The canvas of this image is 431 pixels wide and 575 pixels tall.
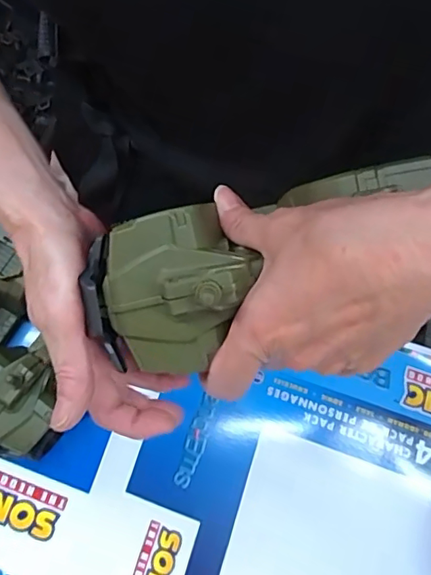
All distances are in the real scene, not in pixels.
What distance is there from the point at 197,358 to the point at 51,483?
0.284 metres

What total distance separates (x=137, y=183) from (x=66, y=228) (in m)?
0.077

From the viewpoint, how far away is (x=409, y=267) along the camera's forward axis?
199mm

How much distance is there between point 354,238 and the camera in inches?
8.07

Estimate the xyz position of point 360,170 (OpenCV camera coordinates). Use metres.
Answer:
(0.069, -0.056, 0.247)

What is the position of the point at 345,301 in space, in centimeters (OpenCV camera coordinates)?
(5.2, 0.5, 21.3)

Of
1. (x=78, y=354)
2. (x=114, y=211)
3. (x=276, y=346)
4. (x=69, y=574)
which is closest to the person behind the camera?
(x=276, y=346)

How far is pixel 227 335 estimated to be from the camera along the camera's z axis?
9.86 inches

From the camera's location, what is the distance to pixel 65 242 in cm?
26.7

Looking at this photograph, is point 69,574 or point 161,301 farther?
point 69,574

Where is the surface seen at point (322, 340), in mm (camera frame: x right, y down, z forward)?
(45, 21, 227)

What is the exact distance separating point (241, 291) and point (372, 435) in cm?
29.9

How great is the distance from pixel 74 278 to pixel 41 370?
18.1 cm

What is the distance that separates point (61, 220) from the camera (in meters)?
0.275

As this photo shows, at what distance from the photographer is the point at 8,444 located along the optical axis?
1.342ft

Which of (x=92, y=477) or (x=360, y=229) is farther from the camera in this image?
(x=92, y=477)

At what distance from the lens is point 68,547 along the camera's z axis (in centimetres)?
45.3

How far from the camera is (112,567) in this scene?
451 millimetres

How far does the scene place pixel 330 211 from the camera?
216 mm

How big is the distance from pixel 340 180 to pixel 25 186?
0.167 metres

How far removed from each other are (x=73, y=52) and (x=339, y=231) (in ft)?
0.525

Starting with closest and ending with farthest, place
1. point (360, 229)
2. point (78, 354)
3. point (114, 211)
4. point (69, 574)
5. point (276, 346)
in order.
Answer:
point (360, 229)
point (276, 346)
point (78, 354)
point (114, 211)
point (69, 574)
